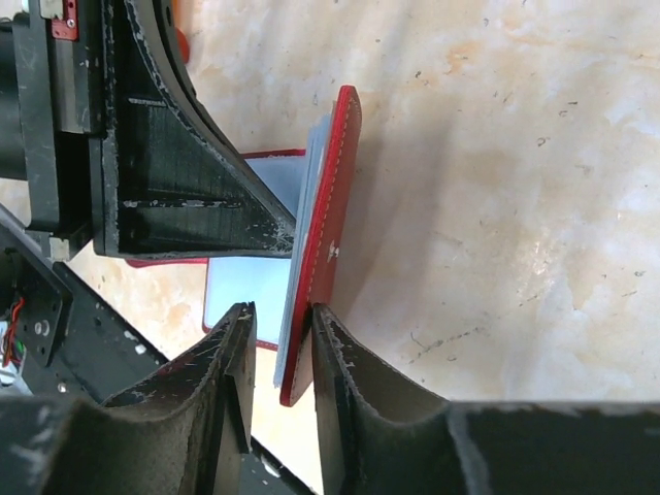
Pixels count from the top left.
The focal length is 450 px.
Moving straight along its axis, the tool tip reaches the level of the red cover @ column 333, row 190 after three centimetres.
